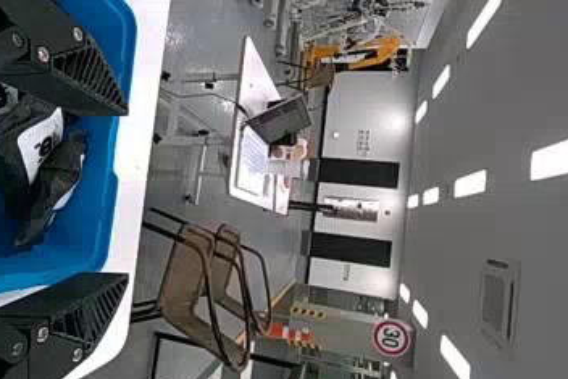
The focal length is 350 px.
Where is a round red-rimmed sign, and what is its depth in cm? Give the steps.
Pixel: (392, 341)
Edges: (373, 339), (410, 339)
Size in pixels = 410 - 373 = 37 px
True size ≈ 45.5 cm
Distance from the camera = focal length * true size / size in pixels = 350 * 45.5 / 37 = 430.4 cm
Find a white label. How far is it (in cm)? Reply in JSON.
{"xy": [41, 139], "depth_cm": 33.2}
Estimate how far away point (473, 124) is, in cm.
505.8
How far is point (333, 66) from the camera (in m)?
4.603
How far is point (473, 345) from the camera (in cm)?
421.6
